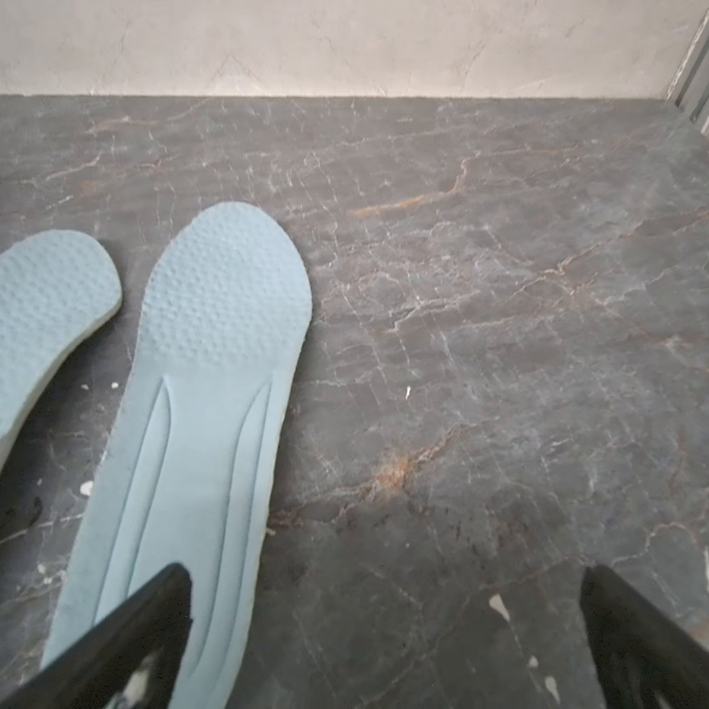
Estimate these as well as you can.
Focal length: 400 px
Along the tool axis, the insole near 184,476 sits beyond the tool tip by 5.5 centimeters.
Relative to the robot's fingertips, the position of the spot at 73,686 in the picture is lower.
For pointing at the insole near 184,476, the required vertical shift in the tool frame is down.
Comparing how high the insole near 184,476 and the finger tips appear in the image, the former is higher.
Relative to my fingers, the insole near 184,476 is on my left.
